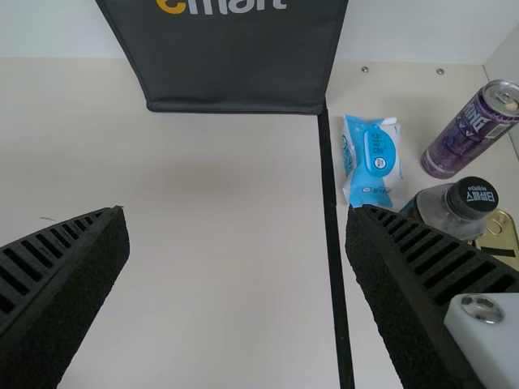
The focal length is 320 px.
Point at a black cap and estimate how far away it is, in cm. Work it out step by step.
Location: (473, 198)
Edge pixels: (452, 211), (490, 186)
Size in pixels = sqrt((490 - 452)^2 + (211 - 186)^2) = 45 px
Actual size: about 4.1 cm
Depth = focal length * actual size / size in pixels = 320 * 4.1 / 45 = 29.2 cm
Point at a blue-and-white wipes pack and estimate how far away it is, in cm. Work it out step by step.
Location: (370, 142)
Edge pixels: (345, 162), (399, 162)
Size in pixels = 399 - 345 = 54 px
Actual size: about 7.6 cm
Depth = focal length * actual size / size in pixels = 320 * 7.6 / 54 = 45.0 cm
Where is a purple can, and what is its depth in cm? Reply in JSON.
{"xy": [491, 113], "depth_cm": 35.7}
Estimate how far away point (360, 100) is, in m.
0.559
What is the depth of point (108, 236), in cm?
9.7
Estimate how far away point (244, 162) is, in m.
0.502
